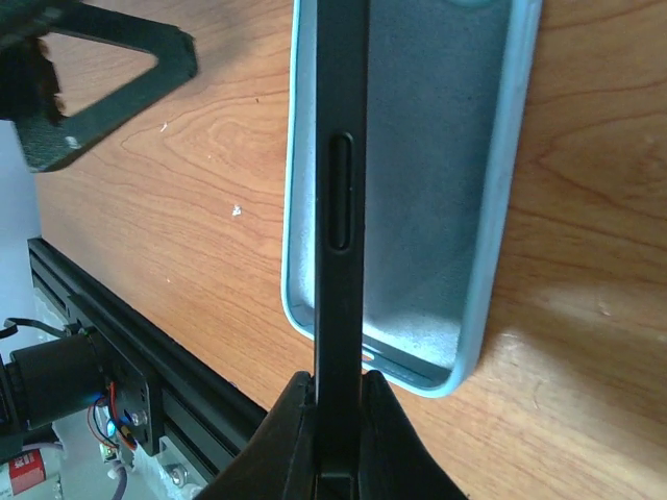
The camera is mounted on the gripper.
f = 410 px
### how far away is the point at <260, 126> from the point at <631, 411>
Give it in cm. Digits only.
15

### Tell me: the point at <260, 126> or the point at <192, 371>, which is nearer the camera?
point at <260, 126>

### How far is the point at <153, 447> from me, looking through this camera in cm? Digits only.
30

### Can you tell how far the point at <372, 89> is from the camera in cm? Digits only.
13

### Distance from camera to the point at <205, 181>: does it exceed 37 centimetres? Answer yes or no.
No.

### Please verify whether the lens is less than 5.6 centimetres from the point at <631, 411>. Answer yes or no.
No.

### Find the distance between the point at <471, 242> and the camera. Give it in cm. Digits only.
11

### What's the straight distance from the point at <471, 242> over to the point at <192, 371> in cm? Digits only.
21

